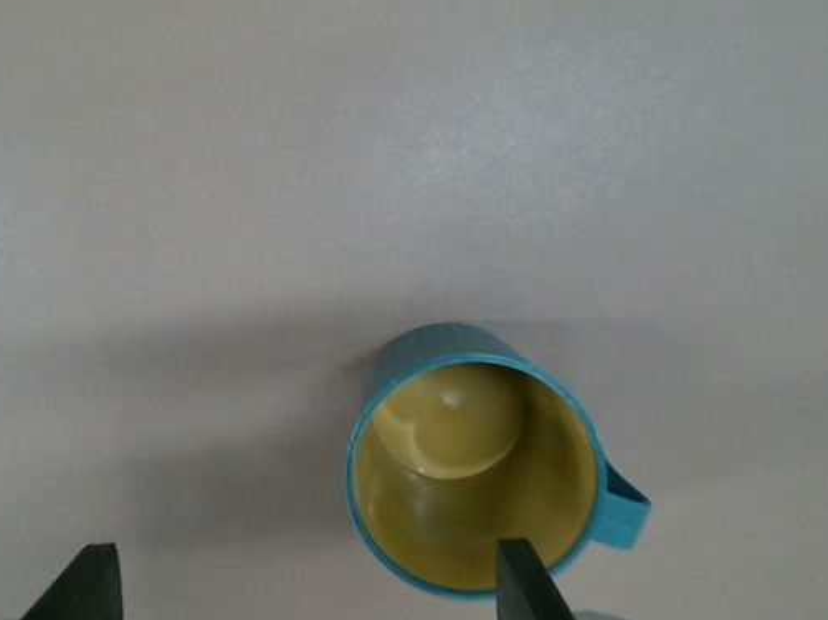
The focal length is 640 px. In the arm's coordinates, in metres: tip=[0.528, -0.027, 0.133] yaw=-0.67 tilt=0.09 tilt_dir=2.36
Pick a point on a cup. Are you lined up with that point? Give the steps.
Cup: at (473, 450)
Where the gripper would land: (352, 416)
Offset right in the picture ~ 0.055 m
Offset up in the picture ~ -0.015 m
Picture right, in the arm's axes = (cos(yaw), sin(yaw)) = (cos(-0.67), sin(-0.67)) = (0.784, -0.621)
Picture up, in the arm's axes = (-sin(yaw), cos(yaw)) = (0.621, 0.784)
Move = offset right * picture right + offset up * picture up = 0.055 * (0.784, -0.621) + (-0.015) * (0.621, 0.784) = (0.034, -0.046) m
New position = tip + move = (0.528, -0.027) + (0.034, -0.046) = (0.562, -0.073) m
Distance to move = sqrt(0.034**2 + (-0.046)**2) = 0.057 m
Lined up (within 0.02 m)? 0.057 >= 0.02, so no
